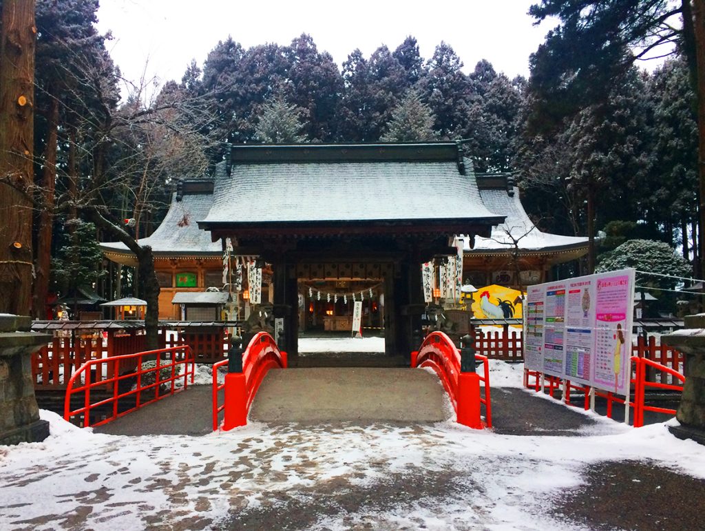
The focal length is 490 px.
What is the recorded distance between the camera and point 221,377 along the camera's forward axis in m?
12.4

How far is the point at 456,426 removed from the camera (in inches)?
251

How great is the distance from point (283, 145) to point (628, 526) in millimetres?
12630

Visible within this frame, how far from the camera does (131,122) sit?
9.98 metres

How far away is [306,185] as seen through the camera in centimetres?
1319

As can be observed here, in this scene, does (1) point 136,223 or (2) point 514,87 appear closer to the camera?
(1) point 136,223

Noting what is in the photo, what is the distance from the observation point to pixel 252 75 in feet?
140

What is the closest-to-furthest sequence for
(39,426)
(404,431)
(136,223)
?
(39,426)
(404,431)
(136,223)

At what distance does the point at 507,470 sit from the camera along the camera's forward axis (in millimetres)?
4199

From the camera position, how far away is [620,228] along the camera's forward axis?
25.4m

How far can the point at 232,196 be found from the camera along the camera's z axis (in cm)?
1291

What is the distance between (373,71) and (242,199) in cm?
3663

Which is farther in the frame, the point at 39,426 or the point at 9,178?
the point at 9,178

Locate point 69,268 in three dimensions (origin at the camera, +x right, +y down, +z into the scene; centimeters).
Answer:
(-1422, 14, 2444)

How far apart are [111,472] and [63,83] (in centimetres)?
1947

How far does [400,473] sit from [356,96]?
4221cm

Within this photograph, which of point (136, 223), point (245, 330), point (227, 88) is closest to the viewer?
point (245, 330)

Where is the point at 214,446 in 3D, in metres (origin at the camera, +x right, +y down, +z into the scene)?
(-1.45, 1.90, 5.12)

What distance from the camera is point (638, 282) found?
69.8 feet

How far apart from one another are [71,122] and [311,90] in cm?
2457

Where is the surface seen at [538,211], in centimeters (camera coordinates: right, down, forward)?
(1500, -433, 3922)

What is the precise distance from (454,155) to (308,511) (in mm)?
11955

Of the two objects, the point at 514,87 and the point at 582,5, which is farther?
the point at 514,87
